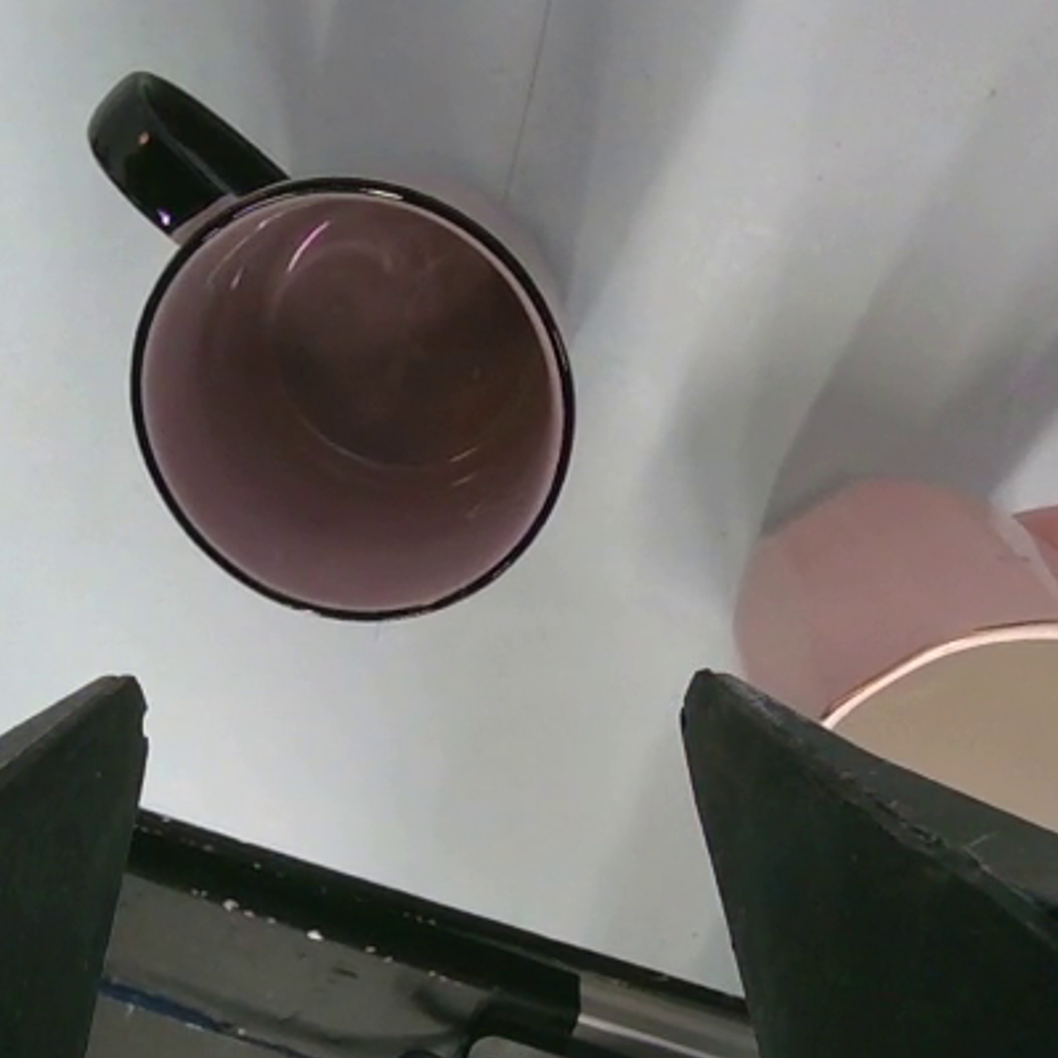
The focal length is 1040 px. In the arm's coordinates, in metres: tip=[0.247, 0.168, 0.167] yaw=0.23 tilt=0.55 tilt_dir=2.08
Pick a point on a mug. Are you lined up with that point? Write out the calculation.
Mug: at (351, 383)
Spot straight below the gripper: (480, 509)
Offset right in the image ≈ -0.042 m
Offset up in the image ≈ 0.017 m
Image right, in the arm's axes = (cos(yaw), sin(yaw)) = (cos(0.23), sin(0.23)) = (0.974, 0.228)
Image up, in the arm's axes = (-sin(yaw), cos(yaw)) = (-0.228, 0.974)
Move = offset right × image right + offset up × image up = -0.042 × (0.974, 0.228) + 0.017 × (-0.228, 0.974) = (-0.045, 0.007) m
New position = tip + move = (0.247, 0.168) + (-0.045, 0.007) = (0.202, 0.175) m
Length of the move = √((-0.045)² + 0.007²) = 0.046 m
Lined up (within 0.02 m)? 0.046 ≥ 0.02, so no
